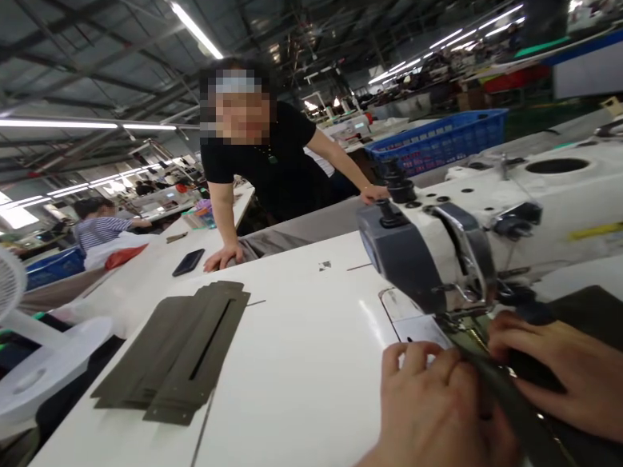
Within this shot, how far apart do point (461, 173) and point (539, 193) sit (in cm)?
7.8

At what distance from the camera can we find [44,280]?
2.203m

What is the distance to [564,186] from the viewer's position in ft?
0.514

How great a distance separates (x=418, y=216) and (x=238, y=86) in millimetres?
697

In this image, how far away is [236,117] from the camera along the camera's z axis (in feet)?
2.000

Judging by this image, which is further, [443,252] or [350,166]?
[350,166]

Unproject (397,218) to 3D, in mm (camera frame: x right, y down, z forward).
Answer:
(61, -15, 181)

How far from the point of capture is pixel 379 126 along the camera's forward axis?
9.832ft

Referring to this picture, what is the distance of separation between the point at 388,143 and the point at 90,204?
7.595ft

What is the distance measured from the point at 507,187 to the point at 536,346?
0.560 ft

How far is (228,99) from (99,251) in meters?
1.505

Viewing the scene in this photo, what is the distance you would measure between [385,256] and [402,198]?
0.062 meters

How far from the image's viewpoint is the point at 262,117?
24.89 inches

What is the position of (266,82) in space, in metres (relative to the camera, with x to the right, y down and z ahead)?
(-0.121, -0.544, 0.613)

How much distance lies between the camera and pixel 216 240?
1051 mm

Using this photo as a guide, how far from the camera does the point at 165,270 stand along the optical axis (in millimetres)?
947

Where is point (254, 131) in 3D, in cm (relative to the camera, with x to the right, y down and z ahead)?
(-15.5, -37.0, 63.9)

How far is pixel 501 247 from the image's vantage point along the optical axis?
0.170 m

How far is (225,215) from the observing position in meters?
0.824
